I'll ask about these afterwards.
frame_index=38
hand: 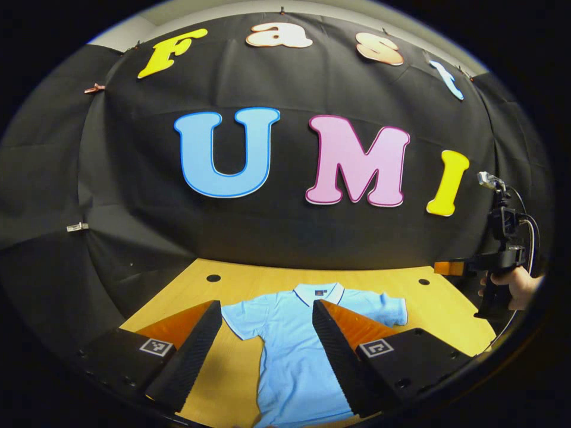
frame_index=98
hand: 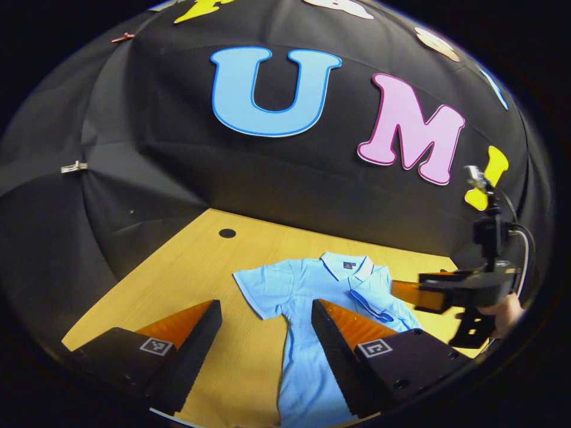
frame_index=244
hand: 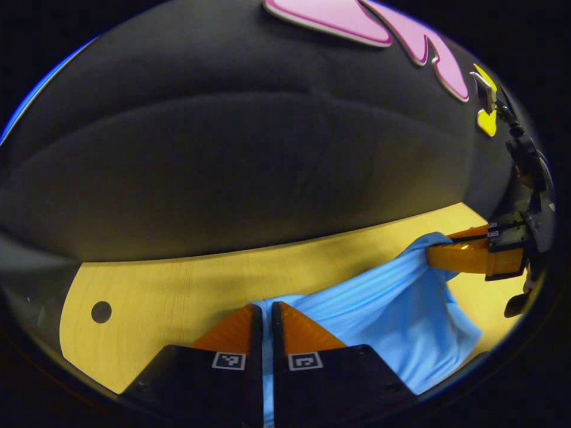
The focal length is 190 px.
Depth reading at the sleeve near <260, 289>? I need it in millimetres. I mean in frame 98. 373
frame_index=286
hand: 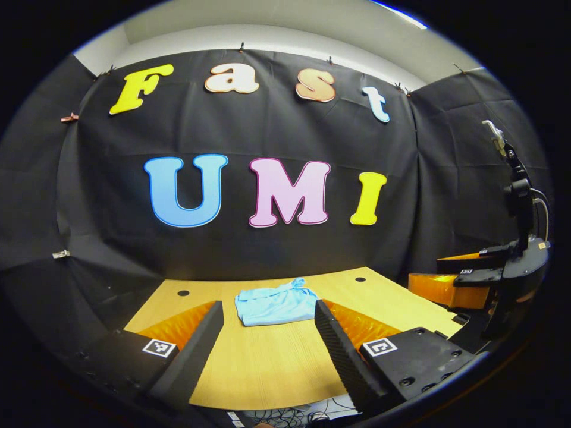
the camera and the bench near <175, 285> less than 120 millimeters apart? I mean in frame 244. No.
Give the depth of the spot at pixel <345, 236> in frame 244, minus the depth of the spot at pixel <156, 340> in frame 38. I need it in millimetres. 251
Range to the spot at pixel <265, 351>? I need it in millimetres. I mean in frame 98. 236
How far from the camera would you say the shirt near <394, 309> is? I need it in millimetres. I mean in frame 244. 164
